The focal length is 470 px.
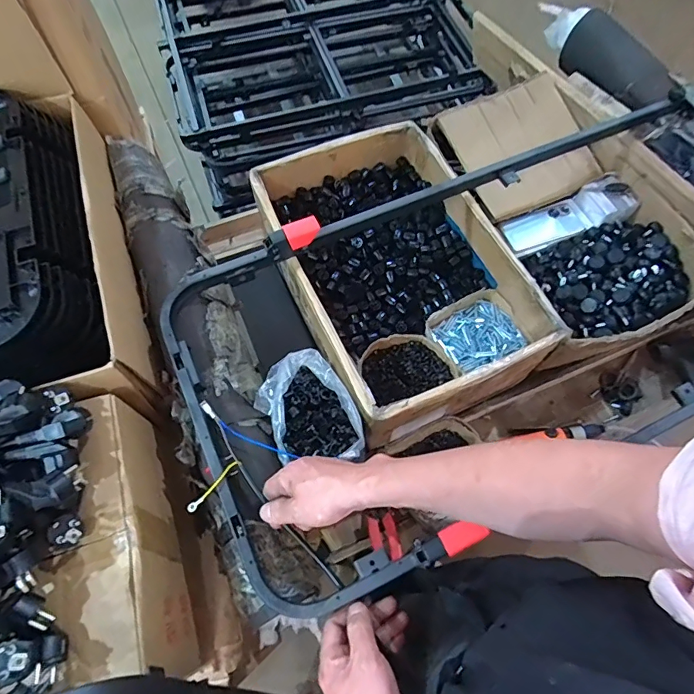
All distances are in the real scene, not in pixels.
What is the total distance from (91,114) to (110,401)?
1.852 ft

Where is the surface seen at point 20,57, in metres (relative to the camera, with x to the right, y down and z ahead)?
(-0.513, -0.455, 0.739)

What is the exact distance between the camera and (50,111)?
788 mm

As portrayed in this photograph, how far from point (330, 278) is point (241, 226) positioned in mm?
307

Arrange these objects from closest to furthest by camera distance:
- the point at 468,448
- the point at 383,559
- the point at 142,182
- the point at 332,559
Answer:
the point at 468,448 → the point at 383,559 → the point at 332,559 → the point at 142,182

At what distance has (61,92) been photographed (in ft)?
2.58

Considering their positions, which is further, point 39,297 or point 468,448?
point 39,297

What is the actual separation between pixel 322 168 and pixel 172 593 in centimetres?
76.4

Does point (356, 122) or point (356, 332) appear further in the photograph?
point (356, 122)

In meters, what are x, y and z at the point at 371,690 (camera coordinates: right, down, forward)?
(0.024, 0.332, 0.455)

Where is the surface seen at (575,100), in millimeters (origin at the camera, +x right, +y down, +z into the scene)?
(478, -514, 981)

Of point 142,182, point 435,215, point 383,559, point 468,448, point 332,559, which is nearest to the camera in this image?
point 468,448

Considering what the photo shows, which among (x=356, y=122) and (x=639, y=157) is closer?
(x=639, y=157)

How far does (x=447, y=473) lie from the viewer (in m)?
0.47

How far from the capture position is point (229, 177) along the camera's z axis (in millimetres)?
1538

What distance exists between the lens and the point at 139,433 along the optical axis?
0.64 metres

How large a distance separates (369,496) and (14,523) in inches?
14.67

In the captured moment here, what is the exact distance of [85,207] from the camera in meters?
0.69

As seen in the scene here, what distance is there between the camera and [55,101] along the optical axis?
79.4 centimetres

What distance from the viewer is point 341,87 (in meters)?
1.61

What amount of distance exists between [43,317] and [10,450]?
0.17 meters

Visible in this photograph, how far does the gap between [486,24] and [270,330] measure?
2.896 feet

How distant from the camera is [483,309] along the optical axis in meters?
0.87
